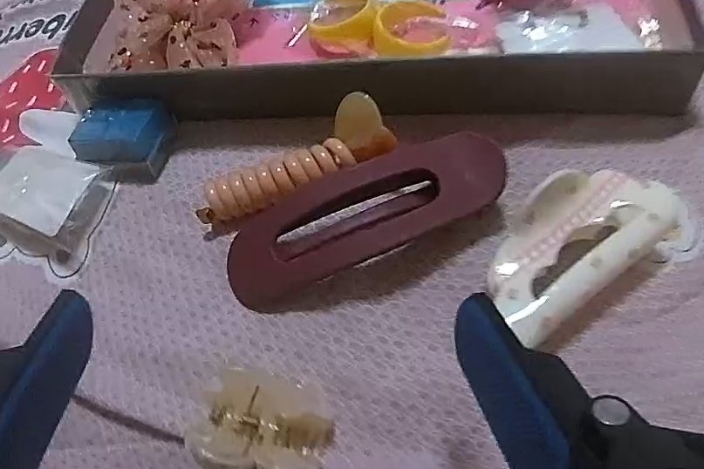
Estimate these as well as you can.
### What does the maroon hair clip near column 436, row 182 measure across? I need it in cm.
3.2 centimeters.

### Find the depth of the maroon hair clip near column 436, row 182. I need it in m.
0.179 meters.

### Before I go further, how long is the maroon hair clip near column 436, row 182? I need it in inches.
4.3 inches.

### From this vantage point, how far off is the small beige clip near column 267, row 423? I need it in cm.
14.5 centimeters.

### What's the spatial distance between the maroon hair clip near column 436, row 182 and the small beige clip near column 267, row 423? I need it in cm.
9.7 centimeters.

